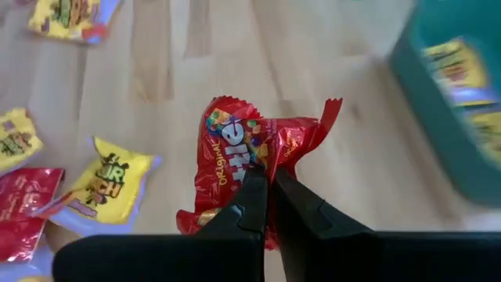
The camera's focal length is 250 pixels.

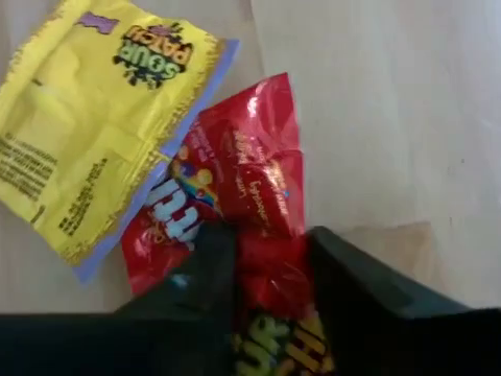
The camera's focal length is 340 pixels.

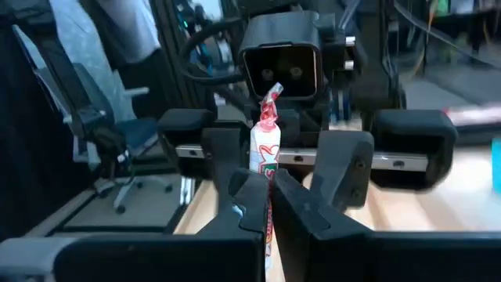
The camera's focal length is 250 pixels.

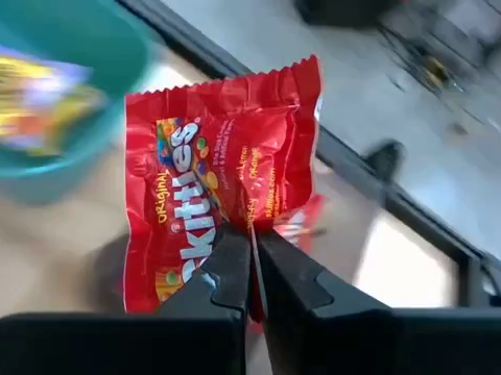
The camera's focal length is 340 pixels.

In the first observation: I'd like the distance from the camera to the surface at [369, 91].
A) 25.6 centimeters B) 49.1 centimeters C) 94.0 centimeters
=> A) 25.6 centimeters
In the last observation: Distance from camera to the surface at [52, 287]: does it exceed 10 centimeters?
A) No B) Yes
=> B) Yes
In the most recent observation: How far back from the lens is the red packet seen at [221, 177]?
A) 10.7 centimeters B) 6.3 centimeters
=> A) 10.7 centimeters
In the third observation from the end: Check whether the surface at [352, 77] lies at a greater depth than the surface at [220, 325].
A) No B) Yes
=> B) Yes
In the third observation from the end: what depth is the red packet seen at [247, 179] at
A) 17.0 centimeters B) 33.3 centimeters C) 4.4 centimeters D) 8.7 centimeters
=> D) 8.7 centimeters
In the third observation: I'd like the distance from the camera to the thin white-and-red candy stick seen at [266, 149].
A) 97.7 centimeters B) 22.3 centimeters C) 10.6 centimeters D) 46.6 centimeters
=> C) 10.6 centimeters
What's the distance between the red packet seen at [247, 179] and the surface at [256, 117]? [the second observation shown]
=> 1.6 centimeters.
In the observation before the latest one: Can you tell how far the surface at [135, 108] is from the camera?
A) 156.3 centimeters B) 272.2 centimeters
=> B) 272.2 centimeters
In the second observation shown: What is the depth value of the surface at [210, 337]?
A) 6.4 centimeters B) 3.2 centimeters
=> A) 6.4 centimeters
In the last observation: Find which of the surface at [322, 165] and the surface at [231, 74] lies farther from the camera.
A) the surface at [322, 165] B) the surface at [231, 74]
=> B) the surface at [231, 74]
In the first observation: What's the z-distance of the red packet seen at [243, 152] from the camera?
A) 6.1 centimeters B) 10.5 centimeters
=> B) 10.5 centimeters
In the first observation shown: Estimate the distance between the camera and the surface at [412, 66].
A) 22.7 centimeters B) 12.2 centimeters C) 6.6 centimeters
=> A) 22.7 centimeters
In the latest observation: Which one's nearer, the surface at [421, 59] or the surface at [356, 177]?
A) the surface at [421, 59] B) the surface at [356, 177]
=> B) the surface at [356, 177]
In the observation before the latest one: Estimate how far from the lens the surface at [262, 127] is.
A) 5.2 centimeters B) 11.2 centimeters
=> B) 11.2 centimeters
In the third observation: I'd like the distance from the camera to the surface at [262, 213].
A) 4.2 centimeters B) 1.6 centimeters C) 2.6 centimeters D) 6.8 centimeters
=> D) 6.8 centimeters
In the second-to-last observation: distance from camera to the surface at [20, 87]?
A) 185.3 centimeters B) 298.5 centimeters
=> A) 185.3 centimeters
